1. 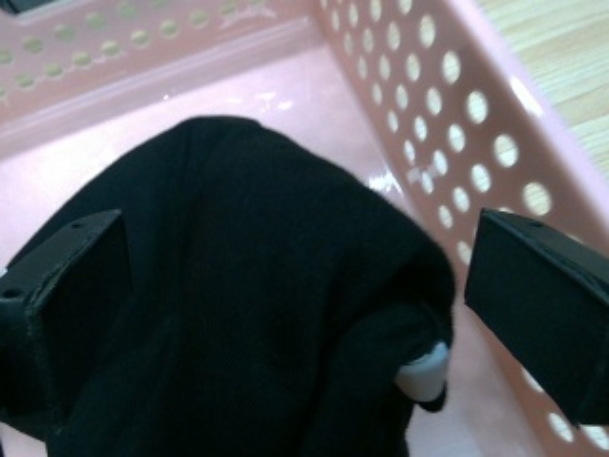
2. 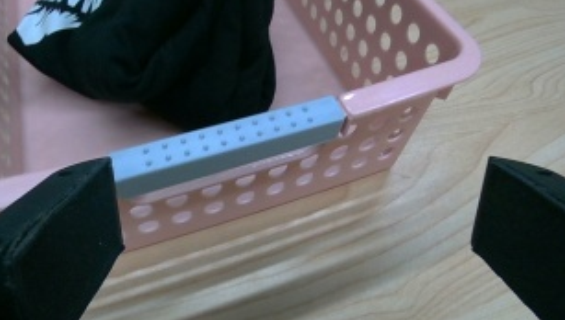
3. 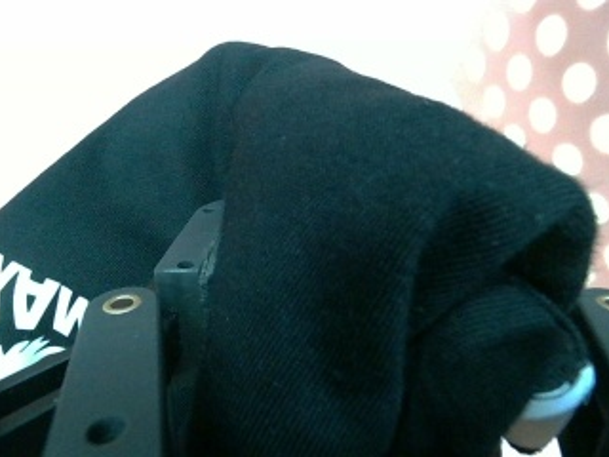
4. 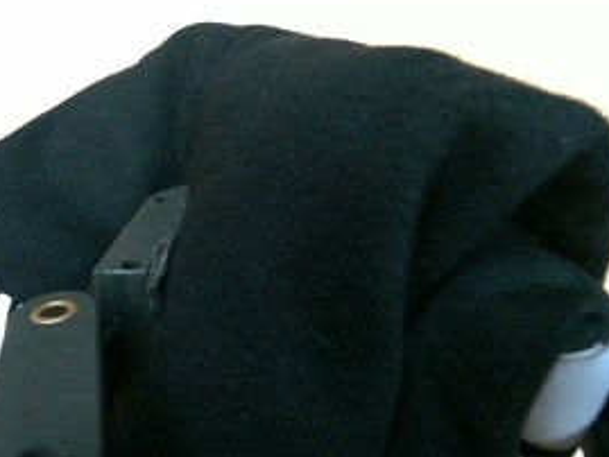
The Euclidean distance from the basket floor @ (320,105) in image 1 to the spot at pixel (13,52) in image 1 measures 14.2 cm.
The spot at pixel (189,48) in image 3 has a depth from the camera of 16.7 cm.
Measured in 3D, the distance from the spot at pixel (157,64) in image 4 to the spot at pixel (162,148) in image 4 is 2.2 cm.
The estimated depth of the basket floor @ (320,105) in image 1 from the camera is 20.1 cm.
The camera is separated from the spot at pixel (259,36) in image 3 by 16.8 cm.
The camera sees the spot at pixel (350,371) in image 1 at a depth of 7.2 cm.
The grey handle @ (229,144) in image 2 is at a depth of 12.6 cm.
